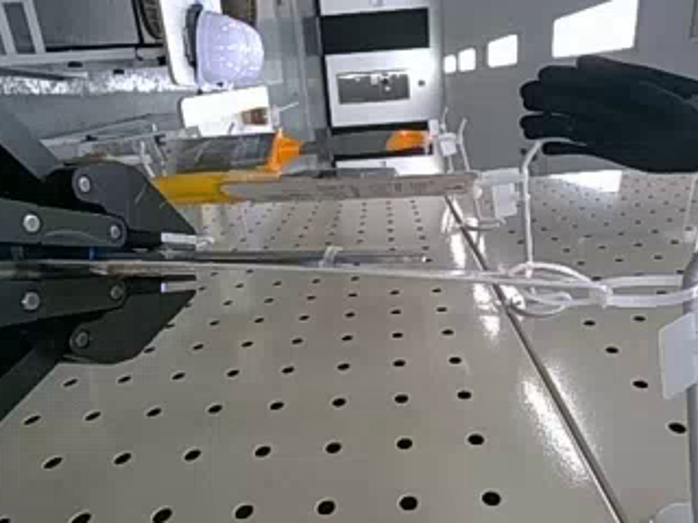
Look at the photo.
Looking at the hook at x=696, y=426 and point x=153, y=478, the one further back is point x=153, y=478.
